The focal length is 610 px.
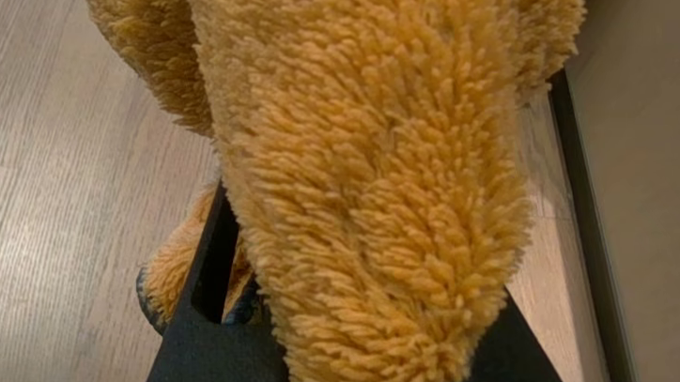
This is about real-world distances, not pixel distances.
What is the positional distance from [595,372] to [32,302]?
0.686 meters

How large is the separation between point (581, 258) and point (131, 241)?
596mm

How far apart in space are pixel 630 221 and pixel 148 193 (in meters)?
0.598

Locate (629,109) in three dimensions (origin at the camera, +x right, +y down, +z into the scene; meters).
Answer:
(0.347, -0.101, 0.765)

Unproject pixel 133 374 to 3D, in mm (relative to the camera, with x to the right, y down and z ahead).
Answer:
(-237, 207, 674)

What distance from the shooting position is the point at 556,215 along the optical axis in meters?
0.877

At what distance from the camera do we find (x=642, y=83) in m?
0.743

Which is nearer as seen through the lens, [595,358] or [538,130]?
[595,358]

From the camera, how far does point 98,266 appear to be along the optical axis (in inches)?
28.31

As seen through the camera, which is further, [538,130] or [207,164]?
[538,130]

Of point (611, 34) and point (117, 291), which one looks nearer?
point (117, 291)

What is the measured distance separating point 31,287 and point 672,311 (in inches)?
28.29

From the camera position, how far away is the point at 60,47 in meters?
0.855

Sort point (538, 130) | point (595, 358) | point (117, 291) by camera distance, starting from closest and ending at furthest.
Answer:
point (117, 291) < point (595, 358) < point (538, 130)

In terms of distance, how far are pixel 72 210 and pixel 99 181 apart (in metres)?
0.051

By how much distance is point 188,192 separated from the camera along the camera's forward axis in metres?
0.787

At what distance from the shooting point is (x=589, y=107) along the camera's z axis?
33.61 inches

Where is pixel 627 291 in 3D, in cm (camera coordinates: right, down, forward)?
(33.5, 11.7, 75.6)

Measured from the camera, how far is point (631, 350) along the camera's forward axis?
74.3 cm

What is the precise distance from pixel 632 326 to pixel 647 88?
0.907 feet

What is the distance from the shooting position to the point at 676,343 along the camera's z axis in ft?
2.196

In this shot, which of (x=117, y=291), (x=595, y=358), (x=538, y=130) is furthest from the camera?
(x=538, y=130)

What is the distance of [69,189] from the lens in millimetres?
758
